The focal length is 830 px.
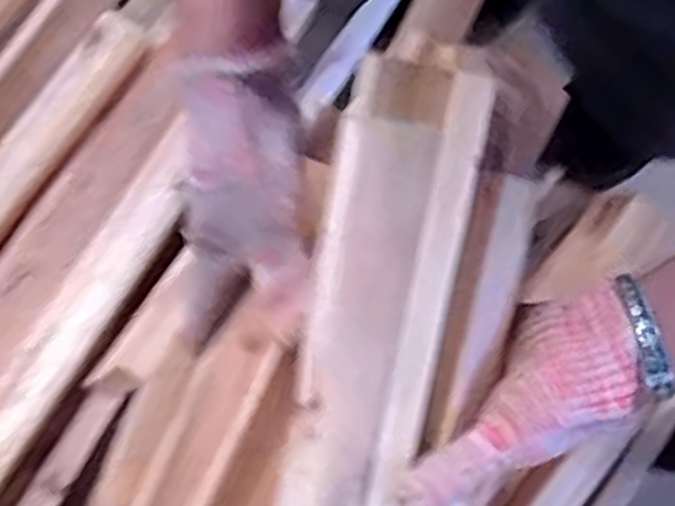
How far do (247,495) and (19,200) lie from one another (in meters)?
0.320

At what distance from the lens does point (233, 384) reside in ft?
1.476

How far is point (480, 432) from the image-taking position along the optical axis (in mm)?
413

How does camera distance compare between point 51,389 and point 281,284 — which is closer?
point 281,284

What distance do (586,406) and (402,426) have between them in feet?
0.304

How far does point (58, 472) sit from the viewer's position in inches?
22.75

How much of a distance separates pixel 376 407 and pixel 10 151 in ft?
1.283

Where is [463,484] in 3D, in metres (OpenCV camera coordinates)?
(0.060, 0.112, 0.399)

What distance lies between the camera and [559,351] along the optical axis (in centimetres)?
42.6

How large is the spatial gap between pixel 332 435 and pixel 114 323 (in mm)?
278

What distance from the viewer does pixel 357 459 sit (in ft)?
1.312

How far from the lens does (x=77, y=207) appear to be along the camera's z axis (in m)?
0.622

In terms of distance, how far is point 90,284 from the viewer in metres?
0.604

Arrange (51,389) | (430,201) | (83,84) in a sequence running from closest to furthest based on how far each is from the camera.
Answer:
(430,201) < (51,389) < (83,84)

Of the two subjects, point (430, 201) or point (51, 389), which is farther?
point (51, 389)

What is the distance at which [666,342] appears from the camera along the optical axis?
41.7 cm

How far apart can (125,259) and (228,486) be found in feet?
0.773

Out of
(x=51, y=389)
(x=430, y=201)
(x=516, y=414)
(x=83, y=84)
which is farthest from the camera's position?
(x=83, y=84)

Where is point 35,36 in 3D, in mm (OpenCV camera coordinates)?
(-234, -167, 634)

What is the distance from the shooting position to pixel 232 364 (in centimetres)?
45.7

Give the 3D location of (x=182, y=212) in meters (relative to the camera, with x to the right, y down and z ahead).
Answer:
(-0.120, -0.030, 0.629)

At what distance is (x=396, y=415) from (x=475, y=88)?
0.154m

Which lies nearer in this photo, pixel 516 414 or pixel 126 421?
pixel 516 414
